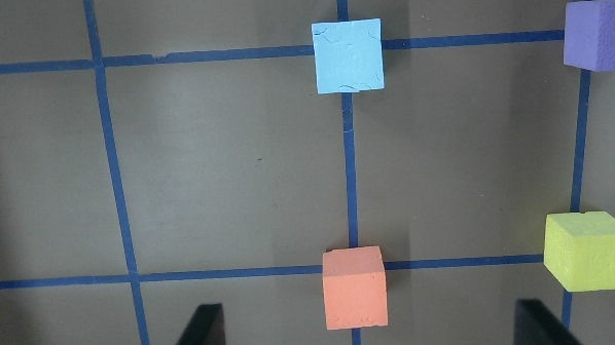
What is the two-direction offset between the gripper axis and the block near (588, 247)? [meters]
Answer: 0.230 m right, 0.076 m down
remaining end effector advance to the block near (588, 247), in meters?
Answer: 0.285 m
